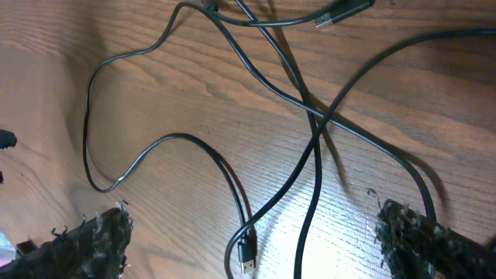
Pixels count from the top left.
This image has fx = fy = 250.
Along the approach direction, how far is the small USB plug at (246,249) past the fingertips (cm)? The along-axis distance from the fingertips to the small USB plug at (246,249) works out to 9.5 cm.
